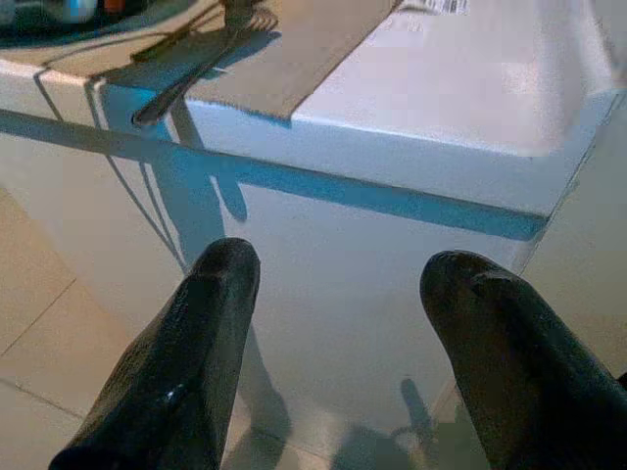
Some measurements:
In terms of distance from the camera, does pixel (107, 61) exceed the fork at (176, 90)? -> yes
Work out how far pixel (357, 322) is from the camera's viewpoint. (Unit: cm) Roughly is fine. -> It's 37 centimetres away.
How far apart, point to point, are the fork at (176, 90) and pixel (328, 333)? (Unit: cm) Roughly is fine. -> Roughly 27 centimetres.
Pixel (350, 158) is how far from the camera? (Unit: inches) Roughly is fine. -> The depth is 9 inches.
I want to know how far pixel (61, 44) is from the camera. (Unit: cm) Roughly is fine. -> I'd estimate 33 centimetres.
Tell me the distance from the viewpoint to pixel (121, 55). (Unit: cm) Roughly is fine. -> The camera is 30 centimetres from pixel (121, 55).
